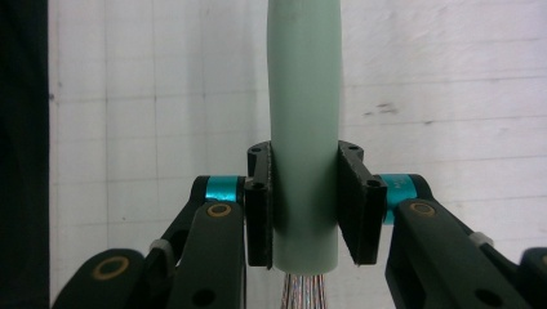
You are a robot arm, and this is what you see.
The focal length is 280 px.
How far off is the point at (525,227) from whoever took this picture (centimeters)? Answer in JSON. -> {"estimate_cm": 13.4}
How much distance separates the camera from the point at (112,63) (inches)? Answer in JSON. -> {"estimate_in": 5.3}
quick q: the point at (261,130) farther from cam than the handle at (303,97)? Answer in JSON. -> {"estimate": true}
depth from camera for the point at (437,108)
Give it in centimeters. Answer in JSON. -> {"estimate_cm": 13.7}
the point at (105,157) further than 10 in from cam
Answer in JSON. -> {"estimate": false}
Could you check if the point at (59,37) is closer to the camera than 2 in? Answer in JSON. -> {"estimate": false}
